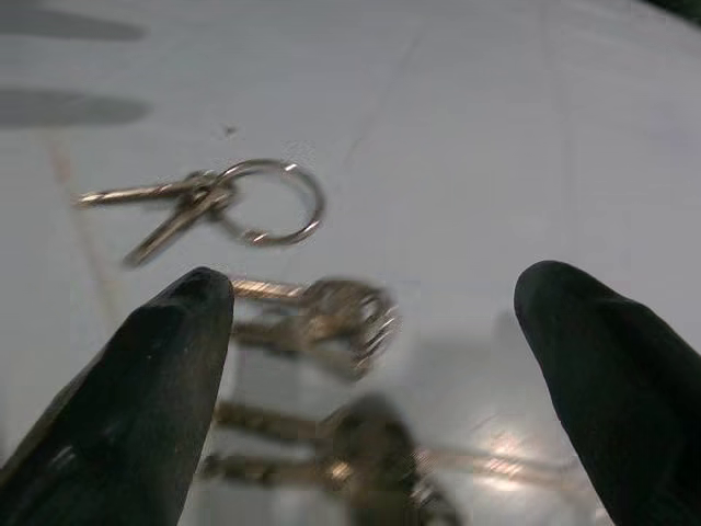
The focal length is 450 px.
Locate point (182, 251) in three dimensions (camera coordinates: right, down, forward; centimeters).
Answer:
(-5.6, -0.2, 14.9)

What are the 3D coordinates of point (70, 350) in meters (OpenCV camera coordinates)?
(-0.076, 0.026, 0.121)

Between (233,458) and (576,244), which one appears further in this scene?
(576,244)

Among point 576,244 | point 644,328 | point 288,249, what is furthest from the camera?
point 576,244

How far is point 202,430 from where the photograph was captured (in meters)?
0.085

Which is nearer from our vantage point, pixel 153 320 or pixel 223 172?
pixel 153 320

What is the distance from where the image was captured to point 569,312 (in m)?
0.082

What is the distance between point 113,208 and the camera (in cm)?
15.5

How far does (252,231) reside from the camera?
0.158 meters

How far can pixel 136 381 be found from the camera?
0.203ft

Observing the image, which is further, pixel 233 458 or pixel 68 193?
pixel 68 193

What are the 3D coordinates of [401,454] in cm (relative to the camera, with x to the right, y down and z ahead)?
(1.4, 5.3, 11.8)

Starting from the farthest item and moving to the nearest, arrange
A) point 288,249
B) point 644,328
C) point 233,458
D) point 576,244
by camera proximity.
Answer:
1. point 576,244
2. point 288,249
3. point 233,458
4. point 644,328

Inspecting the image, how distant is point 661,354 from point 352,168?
14.0 centimetres

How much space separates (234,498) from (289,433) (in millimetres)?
20

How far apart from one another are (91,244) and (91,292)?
19 millimetres

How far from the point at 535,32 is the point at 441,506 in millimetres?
385

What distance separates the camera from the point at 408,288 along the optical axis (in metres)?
0.150

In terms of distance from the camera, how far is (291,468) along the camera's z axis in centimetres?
11.2

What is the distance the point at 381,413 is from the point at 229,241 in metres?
0.077

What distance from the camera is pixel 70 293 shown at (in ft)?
0.433

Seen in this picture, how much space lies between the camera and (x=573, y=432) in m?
0.082

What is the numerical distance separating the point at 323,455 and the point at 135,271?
8.1 centimetres
